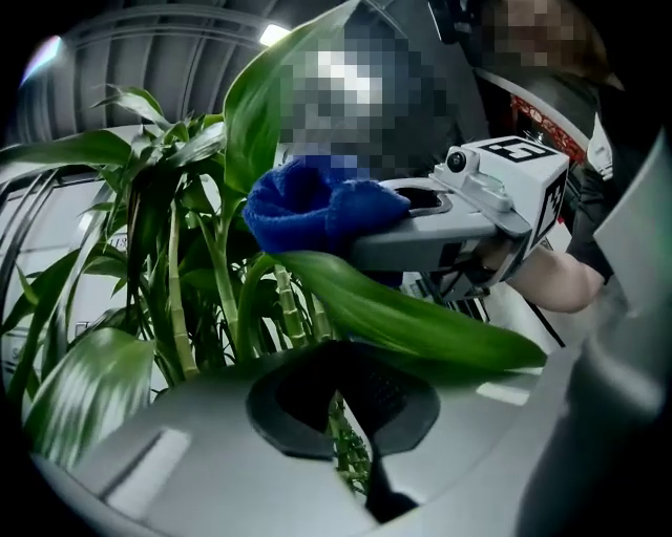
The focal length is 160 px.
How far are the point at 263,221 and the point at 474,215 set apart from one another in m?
0.155

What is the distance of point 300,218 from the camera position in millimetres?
84

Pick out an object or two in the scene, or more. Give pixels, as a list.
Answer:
- cloth (314,209)
- long leaf (420,314)

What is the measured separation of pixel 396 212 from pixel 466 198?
0.082m

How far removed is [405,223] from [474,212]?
0.069 metres

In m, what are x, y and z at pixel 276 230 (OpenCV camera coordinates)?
(-0.033, -0.020, 0.086)

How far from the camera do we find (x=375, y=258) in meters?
0.104

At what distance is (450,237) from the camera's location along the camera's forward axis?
0.313 feet

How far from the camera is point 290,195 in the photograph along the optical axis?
0.092m

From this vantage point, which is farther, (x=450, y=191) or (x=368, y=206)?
(x=450, y=191)

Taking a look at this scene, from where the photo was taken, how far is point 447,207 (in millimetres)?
107

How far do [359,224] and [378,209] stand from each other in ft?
0.050

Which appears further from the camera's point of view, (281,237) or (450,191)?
(450,191)

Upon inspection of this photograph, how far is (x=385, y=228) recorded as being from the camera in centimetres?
9.8

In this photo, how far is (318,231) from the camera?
0.287ft

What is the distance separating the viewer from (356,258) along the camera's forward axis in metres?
0.104

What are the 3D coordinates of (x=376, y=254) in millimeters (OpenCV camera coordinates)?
(27, -7, 102)
